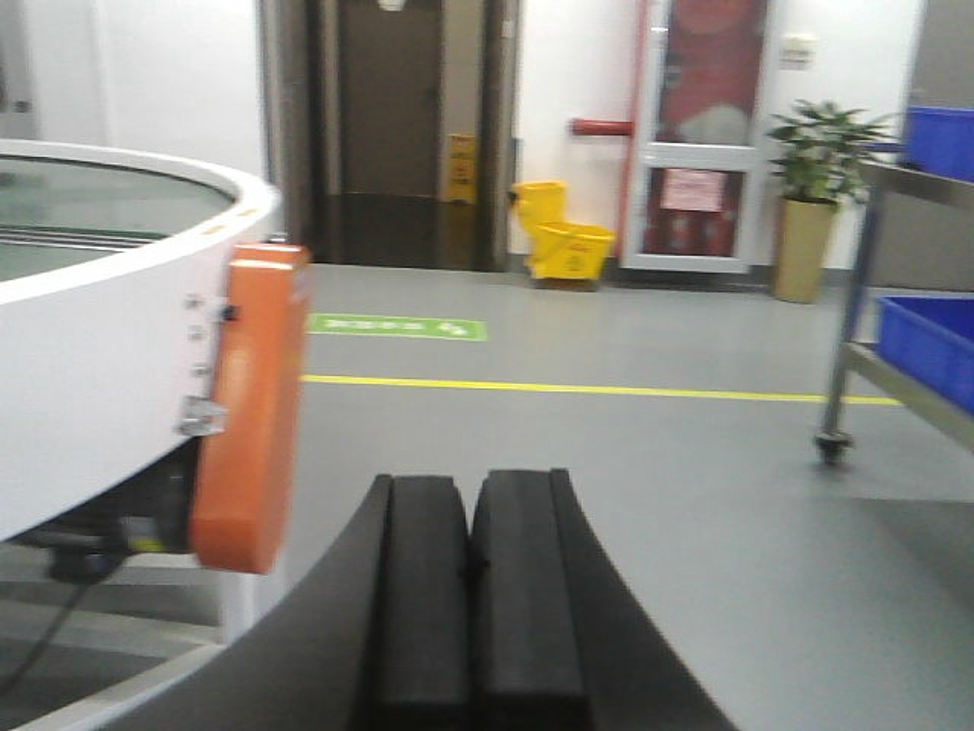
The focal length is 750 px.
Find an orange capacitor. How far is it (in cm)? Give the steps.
Position in the image: (241, 503)
Edge pixels: (231, 568), (279, 244)
Size in pixels = √((279 − 231)² + (568 − 244)²) = 328 px
Physical size ≈ 42.6 cm
Depth = focal length × physical size / size in pixels = 750 × 42.6 / 328 = 97.4 cm
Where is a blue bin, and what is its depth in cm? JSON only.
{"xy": [924, 331], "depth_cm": 185.5}
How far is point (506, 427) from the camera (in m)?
2.39
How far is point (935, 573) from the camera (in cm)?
177.3
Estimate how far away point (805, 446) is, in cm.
237.8
